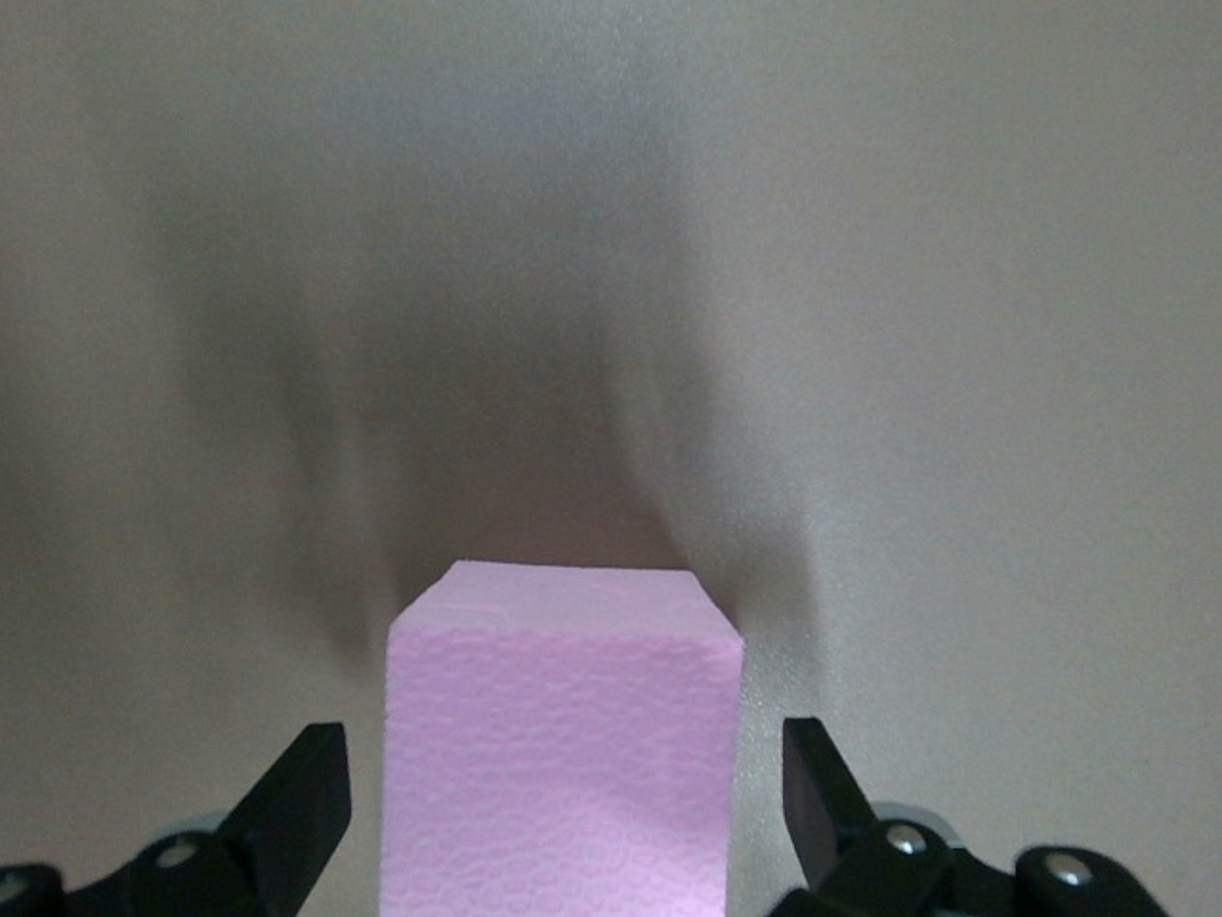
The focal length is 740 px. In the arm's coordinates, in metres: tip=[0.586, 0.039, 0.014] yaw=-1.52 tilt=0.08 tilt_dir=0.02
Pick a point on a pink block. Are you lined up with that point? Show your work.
Pink block: pixel (562, 698)
Going straight down, the gripper lands at: (566, 730)
Offset right in the picture: about 0.002 m
Offset up in the picture: about 0.021 m
Picture right, in the arm's axes = (cos(yaw), sin(yaw)) = (cos(-1.52), sin(-1.52)) = (0.051, -0.999)
Picture up, in the arm's axes = (-sin(yaw), cos(yaw)) = (0.999, 0.051)
Move = offset right * picture right + offset up * picture up = 0.002 * (0.051, -0.999) + 0.021 * (0.999, 0.051) = (0.021, -0.001) m
Target = tip + move = (0.586, 0.039) + (0.021, -0.001) = (0.607, 0.038) m
Length of the move = sqrt(0.021^2 + (-0.001)^2) = 0.021 m
Lined up (within 0.02 m)? 0.021 >= 0.02, so no
